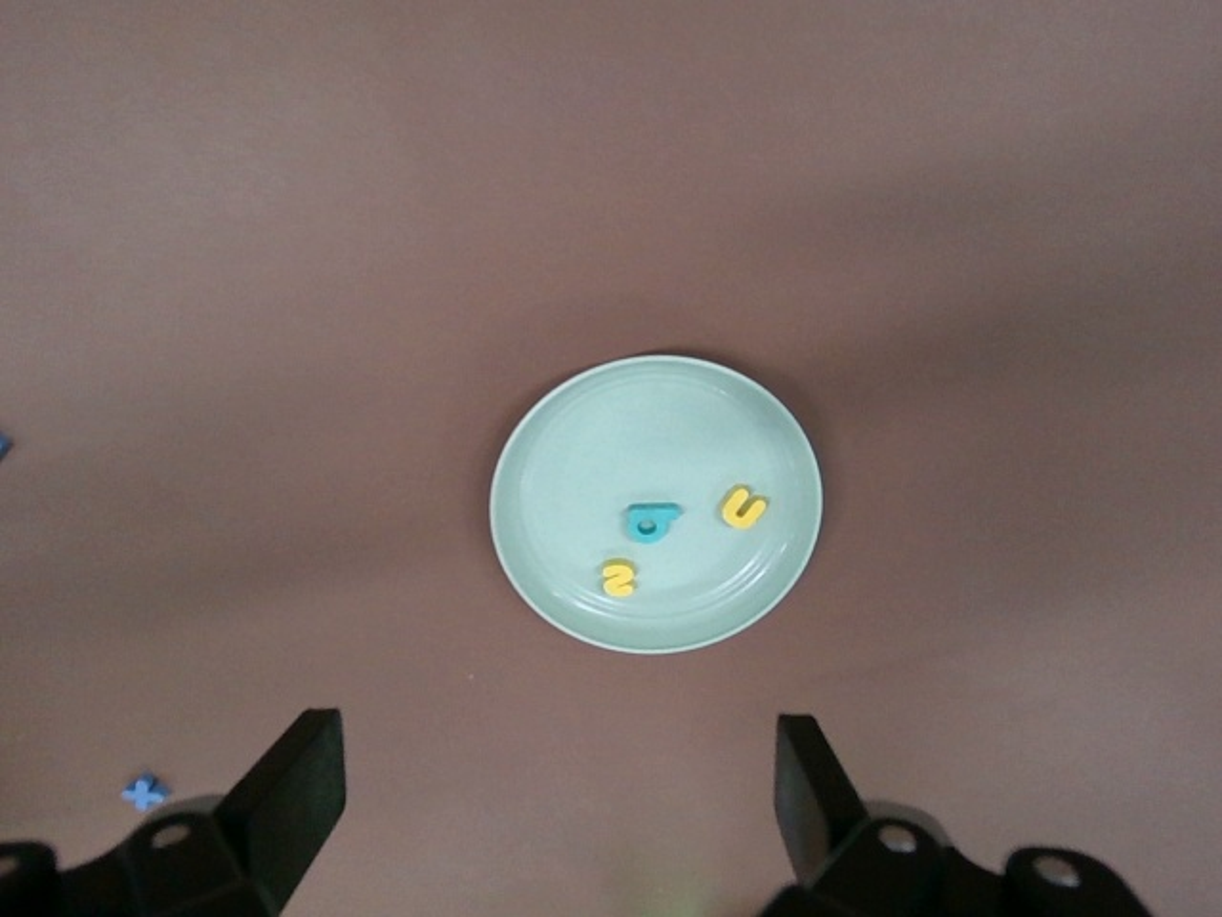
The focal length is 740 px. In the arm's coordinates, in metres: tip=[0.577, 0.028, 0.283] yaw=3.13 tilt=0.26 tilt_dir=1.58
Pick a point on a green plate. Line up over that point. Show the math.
Green plate: at (573, 480)
Where the gripper would land: (587, 388)
Gap right in the image: about -0.010 m
Gap up in the image: about -0.059 m
Image right, in the arm's axes = (cos(yaw), sin(yaw)) = (cos(3.13), sin(3.13)) = (-1.000, 0.012)
Image up, in the arm's axes = (-sin(yaw), cos(yaw)) = (-0.012, -1.000)
Move = gap right * image right + gap up * image up = -0.010 * (-1.000, 0.012) + (-0.059) * (-0.012, -1.000) = (0.011, 0.059) m
Target = tip + move = (0.577, 0.028) + (0.011, 0.059) = (0.588, 0.087) m
Length of the move = sqrt(0.011^2 + 0.059^2) = 0.060 m
Lined up before the move (within 0.02 m)? 0.060 >= 0.02, so no
